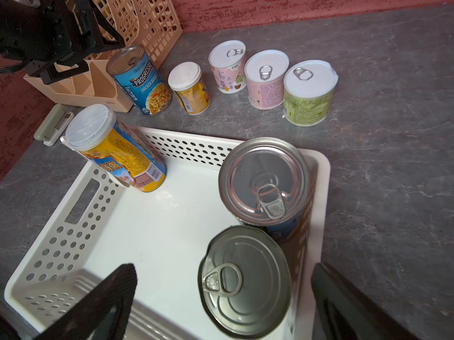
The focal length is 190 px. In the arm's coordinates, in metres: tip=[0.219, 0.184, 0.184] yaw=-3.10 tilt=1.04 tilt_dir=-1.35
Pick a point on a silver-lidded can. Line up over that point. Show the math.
Silver-lidded can: pixel (244, 275)
Going straight down, the gripper lands at: (246, 282)
Error right in the image ~ -0.002 m
Error up in the image ~ 0.004 m
Image right, in the arm's axes = (cos(yaw), sin(yaw)) = (cos(-3.10), sin(-3.10)) = (-0.999, -0.042)
Image up, in the arm's axes = (-sin(yaw), cos(yaw)) = (0.042, -0.999)
Move = error right * image right + error up * image up = -0.002 * (-0.999, -0.042) + 0.004 * (0.042, -0.999) = (0.002, -0.004) m
Goal = tip + move = (0.219, 0.184) + (0.002, -0.004) = (0.221, 0.180) m
Length of the move = sqrt(0.002**2 + (-0.004)**2) = 0.004 m
Lined up to begin with (within 0.02 m)? 0.004 < 0.02, so yes
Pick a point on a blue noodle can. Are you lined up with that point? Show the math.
Blue noodle can: pixel (132, 70)
Going straight down, the gripper lands at: (246, 282)
Error right in the image ~ -0.195 m
Error up in the image ~ 0.322 m
Image right, in the arm's axes = (cos(yaw), sin(yaw)) = (cos(-3.10), sin(-3.10)) = (-0.999, -0.042)
Image up, in the arm's axes = (-sin(yaw), cos(yaw)) = (0.042, -0.999)
Move = error right * image right + error up * image up = -0.195 * (-0.999, -0.042) + 0.322 * (0.042, -0.999) = (0.208, -0.313) m
Goal = tip + move = (0.219, 0.184) + (0.208, -0.313) = (0.427, -0.129) m
Length of the move = sqrt(0.208**2 + (-0.313)**2) = 0.376 m
Lined up (within 0.02 m)? 0.376 >= 0.02, so no
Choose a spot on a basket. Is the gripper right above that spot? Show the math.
Basket: pixel (155, 229)
Going straight down, the gripper lands at: (246, 282)
Error right in the image ~ -0.162 m
Error up in the image ~ 0.073 m
Image right, in the arm's axes = (cos(yaw), sin(yaw)) = (cos(-3.10), sin(-3.10)) = (-0.999, -0.042)
Image up, in the arm's axes = (-sin(yaw), cos(yaw)) = (0.042, -0.999)
Move = error right * image right + error up * image up = -0.162 * (-0.999, -0.042) + 0.073 * (0.042, -0.999) = (0.165, -0.066) m
Goal = tip + move = (0.219, 0.184) + (0.165, -0.066) = (0.384, 0.118) m
Length of the move = sqrt(0.165**2 + (-0.066)**2) = 0.178 m
Lined up (within 0.02 m)? 0.178 >= 0.02, so no
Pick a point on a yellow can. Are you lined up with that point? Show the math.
Yellow can: pixel (185, 80)
Going straight down, the gripper lands at: (246, 282)
Error right in the image ~ -0.100 m
Error up in the image ~ 0.302 m
Image right, in the arm's axes = (cos(yaw), sin(yaw)) = (cos(-3.10), sin(-3.10)) = (-0.999, -0.042)
Image up, in the arm's axes = (-sin(yaw), cos(yaw)) = (0.042, -0.999)
Move = error right * image right + error up * image up = -0.100 * (-0.999, -0.042) + 0.302 * (0.042, -0.999) = (0.113, -0.297) m
Goal = tip + move = (0.219, 0.184) + (0.113, -0.297) = (0.332, -0.113) m
Length of the move = sqrt(0.113**2 + (-0.297)**2) = 0.318 m
Lined up (within 0.02 m)? 0.318 >= 0.02, so no
